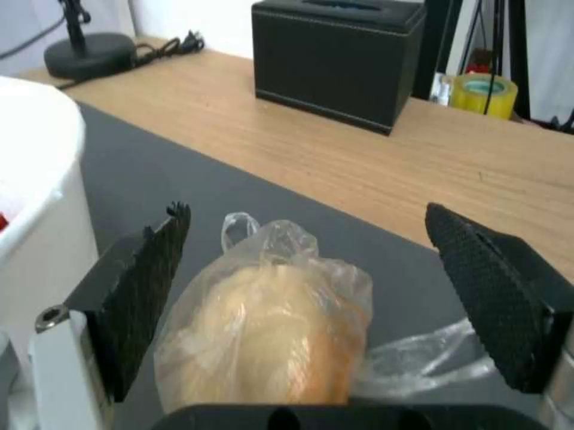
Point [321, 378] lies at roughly 11.9 cm from the camera.
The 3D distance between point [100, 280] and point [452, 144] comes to 36.3 cm.
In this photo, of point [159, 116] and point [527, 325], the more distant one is point [159, 116].
